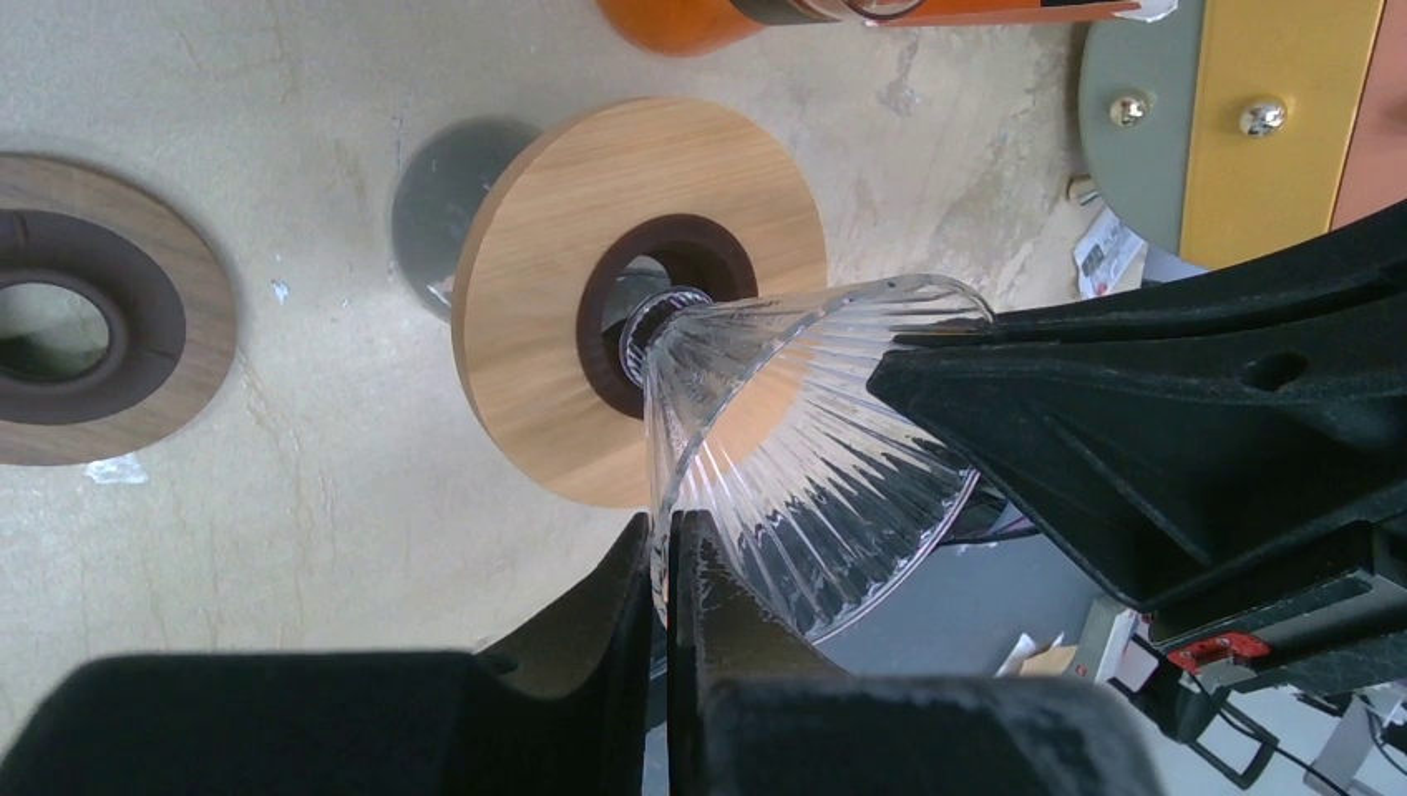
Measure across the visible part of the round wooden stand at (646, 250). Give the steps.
Physical size ≈ 11.1 cm
Edges: (493, 439), (751, 122)
Apparent size = √((751 - 493)² + (439 - 122)²) = 409 px
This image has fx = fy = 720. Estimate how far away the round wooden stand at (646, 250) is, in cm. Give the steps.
Distance from the camera = focal length · physical size / apparent size = 720 · 11.1 / 409 = 19.5 cm
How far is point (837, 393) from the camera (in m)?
0.19
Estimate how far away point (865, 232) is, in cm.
44.3
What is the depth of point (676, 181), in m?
0.19
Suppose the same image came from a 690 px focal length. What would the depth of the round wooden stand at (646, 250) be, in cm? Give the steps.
Distance from the camera = focal length · physical size / apparent size = 690 · 11.1 / 409 = 18.7 cm
